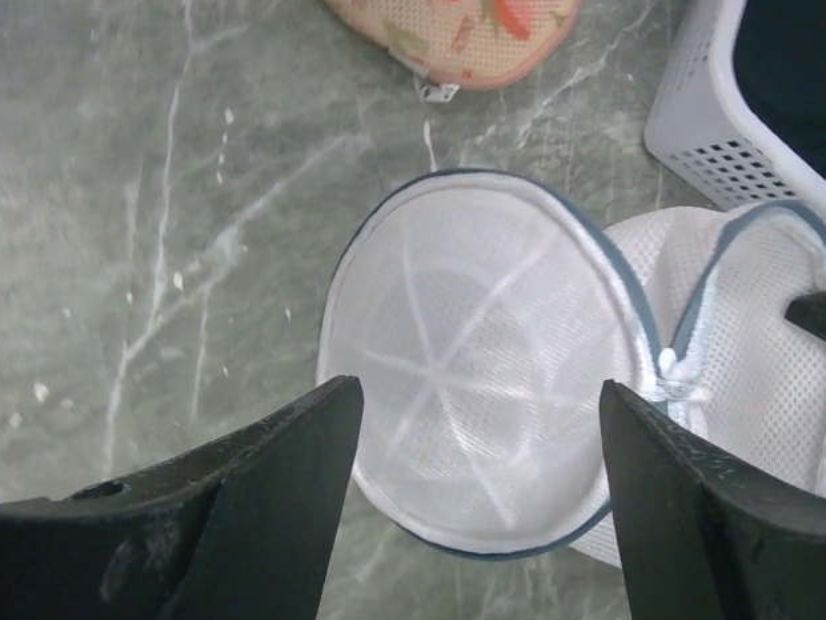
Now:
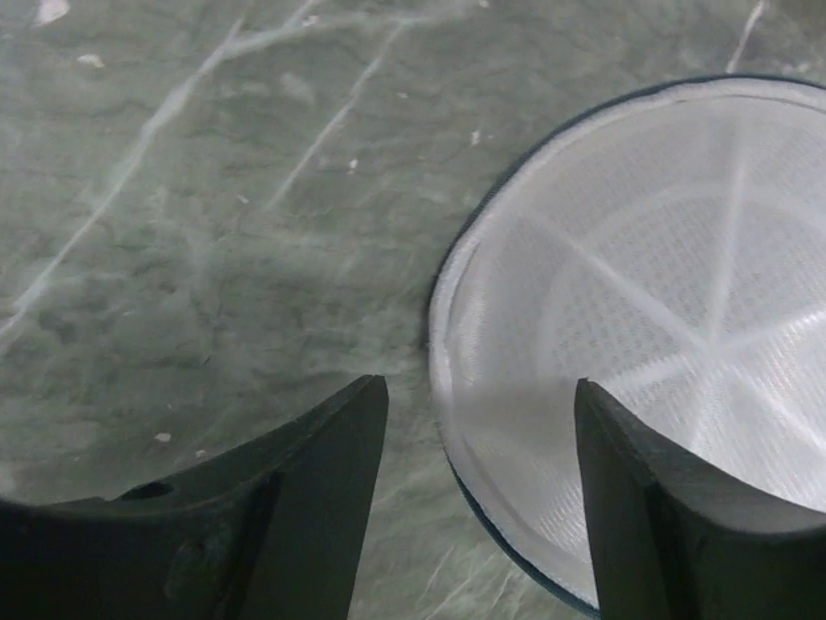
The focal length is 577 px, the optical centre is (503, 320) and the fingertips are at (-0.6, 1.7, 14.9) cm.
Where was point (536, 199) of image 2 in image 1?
[338, 323]
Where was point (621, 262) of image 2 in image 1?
[379, 345]
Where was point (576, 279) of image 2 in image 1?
[367, 368]
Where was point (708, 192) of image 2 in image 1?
[397, 279]
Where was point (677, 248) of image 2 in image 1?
[398, 321]
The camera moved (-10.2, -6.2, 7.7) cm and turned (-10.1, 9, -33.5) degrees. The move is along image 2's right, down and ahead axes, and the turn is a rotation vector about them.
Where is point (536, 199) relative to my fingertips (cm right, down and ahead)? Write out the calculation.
Match in image 1: (338, 323)
Lens distortion: small
Corrected for the turn = (338, 323) rotated by (10.1, -9, 33.5) degrees = (292, 95)
Disparity in x = 292 - 536 = -244 px
Pixels from centre = 292 - 503 = -211 px
Depth = (focal length * move right - pixels from centre * move ahead) / disparity = (577 * (-10.2) - (-211) * 7.7) / (-244) = (-5885.4 - (-1624.7)) / (-244) = -4260.7 / (-244) = 17.5 cm
Right of the camera = (x - centre x) * depth / focal length = (536 - 503) * 17.5 / 577 = 1.0 cm
Down from the camera = (y - centre y) * depth / focal length = (199 - 320) * 17.5 / 577 = -3.7 cm
From the fingertips = (right, down, depth) - fingertips = (1.0, -3.7, 17.5) - (-0.6, 1.7, 14.9) = (1.6, -5.4, 2.6) cm
If I closed now, would that point be between the fingertips? no
